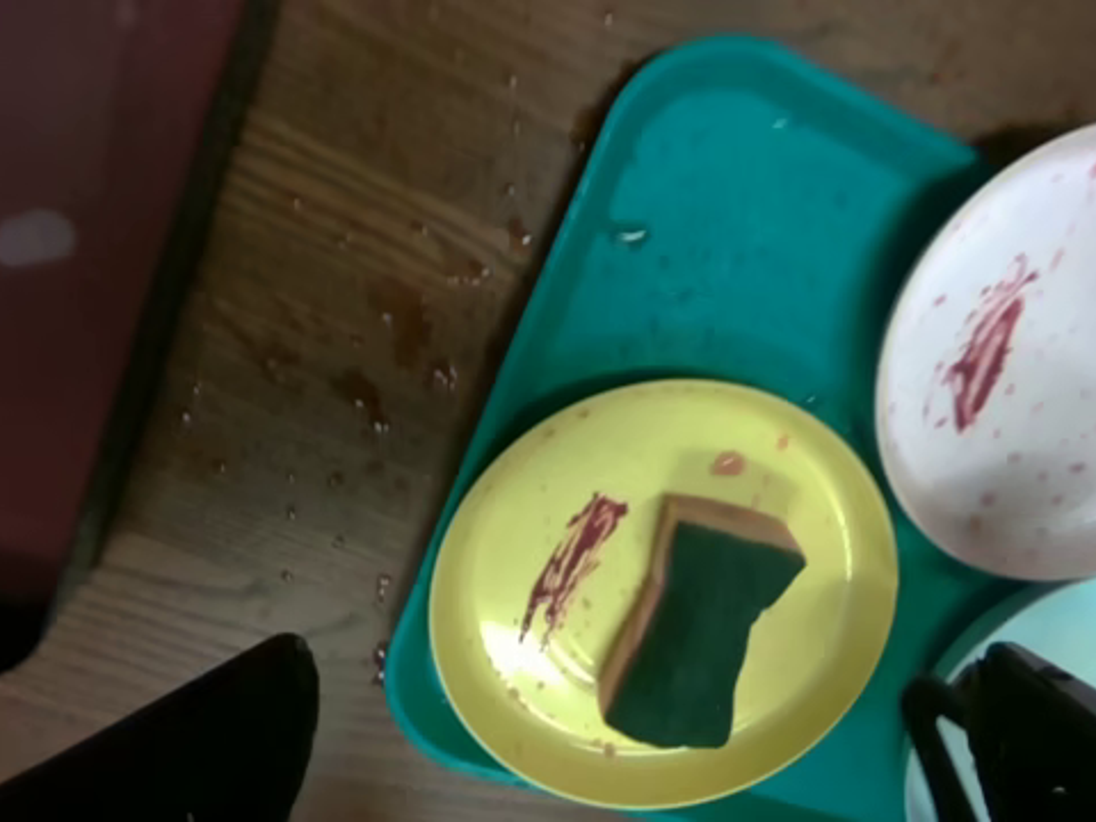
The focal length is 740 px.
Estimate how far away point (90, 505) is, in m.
0.25
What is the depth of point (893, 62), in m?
0.27
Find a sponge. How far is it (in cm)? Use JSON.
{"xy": [724, 569], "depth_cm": 27.7}
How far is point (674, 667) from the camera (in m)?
0.28
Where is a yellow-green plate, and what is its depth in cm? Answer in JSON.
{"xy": [654, 437], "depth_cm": 28.8}
